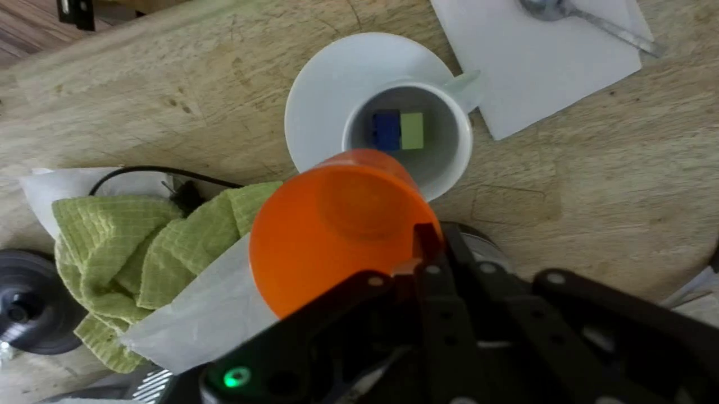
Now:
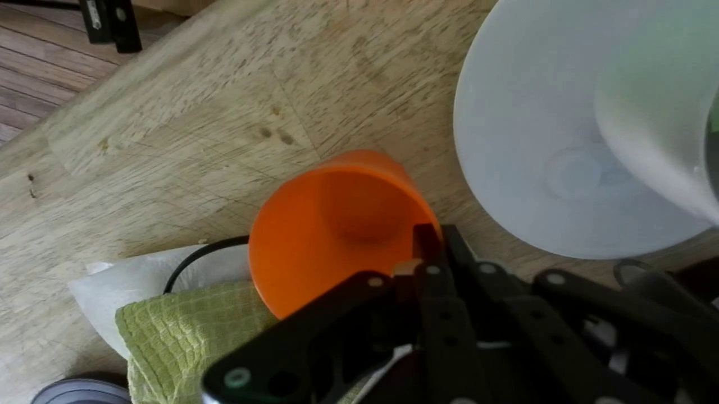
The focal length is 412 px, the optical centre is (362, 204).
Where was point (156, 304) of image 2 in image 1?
[82, 200]
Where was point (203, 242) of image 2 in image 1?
[121, 166]
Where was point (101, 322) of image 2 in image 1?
[39, 208]
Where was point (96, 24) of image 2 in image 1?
[66, 11]
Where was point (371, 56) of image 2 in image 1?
[243, 70]
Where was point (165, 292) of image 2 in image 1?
[90, 194]
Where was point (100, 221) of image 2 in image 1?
[47, 140]
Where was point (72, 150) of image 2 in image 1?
[34, 88]
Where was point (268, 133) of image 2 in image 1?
[174, 103]
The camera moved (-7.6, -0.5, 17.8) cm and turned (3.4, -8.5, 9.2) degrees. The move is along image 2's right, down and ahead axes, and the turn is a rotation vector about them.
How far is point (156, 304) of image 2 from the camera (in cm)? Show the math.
Same point in image 1: (82, 200)
Lens distortion: small
Without the rotation = (82, 200) rotated by (-3.4, 8.5, -9.2) degrees = (167, 260)
Parallax in y = 260 - 304 = -44 px
Pixels from centre = 260 - 204 = 56 px
Depth = (focal length · move down - pixels from centre · move ahead) / parallax = (412 · (-0.5) - 56 · 17.8) / (-44) = (-206 - 996.8) / (-44) = -1202.8 / (-44) = 27.3 cm
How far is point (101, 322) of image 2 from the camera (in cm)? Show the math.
Same point in image 1: (39, 208)
Lens distortion: small
Without the rotation = (39, 208) rotated by (-3.4, 8.5, -9.2) degrees = (132, 273)
Parallax in y = 273 - 322 = -49 px
Pixels from centre = 273 - 204 = 69 px
Depth = (focal length · move down - pixels from centre · move ahead) / parallax = (412 · (-0.5) - 69 · 17.8) / (-49) = (-206 - 1228.2) / (-49) = -1434.2 / (-49) = 29.3 cm
